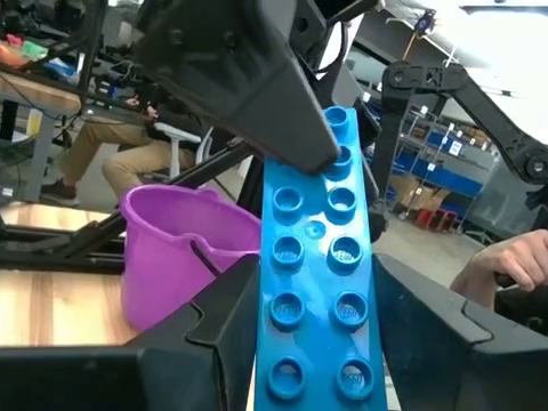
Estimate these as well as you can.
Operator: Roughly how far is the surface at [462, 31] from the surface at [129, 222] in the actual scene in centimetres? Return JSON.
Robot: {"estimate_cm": 561.2}
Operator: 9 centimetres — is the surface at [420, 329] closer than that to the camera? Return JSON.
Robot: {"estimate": true}
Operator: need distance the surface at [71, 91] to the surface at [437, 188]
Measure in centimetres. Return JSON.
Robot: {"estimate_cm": 537.5}
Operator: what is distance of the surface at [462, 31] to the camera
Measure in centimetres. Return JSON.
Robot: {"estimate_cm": 474.9}
